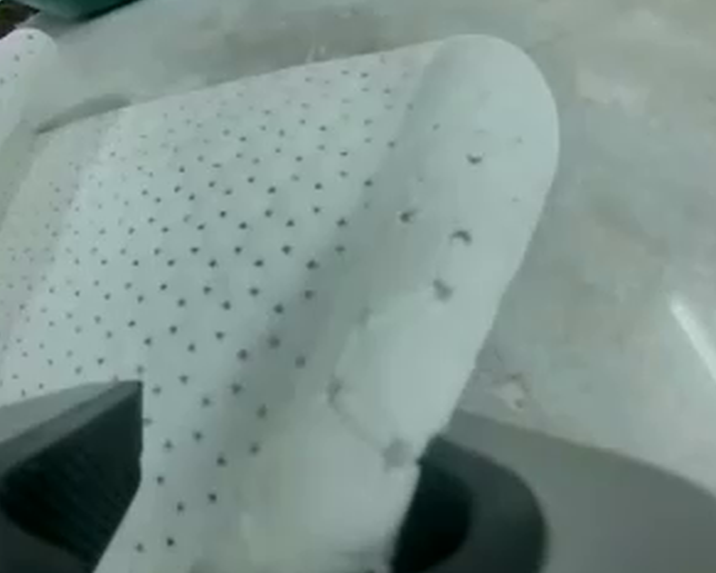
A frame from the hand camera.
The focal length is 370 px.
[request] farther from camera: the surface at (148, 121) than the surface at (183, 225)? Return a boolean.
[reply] True
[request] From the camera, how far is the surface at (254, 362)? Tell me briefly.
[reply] From where the picture was taken, the surface at (254, 362) is about 5.5 inches away.
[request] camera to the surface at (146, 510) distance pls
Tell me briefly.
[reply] The surface at (146, 510) sits 4.8 inches from the camera.
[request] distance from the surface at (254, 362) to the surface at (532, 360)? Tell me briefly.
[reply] The surface at (532, 360) lies at a distance from the surface at (254, 362) of about 3.9 inches.
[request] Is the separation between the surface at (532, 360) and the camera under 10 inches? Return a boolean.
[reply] True
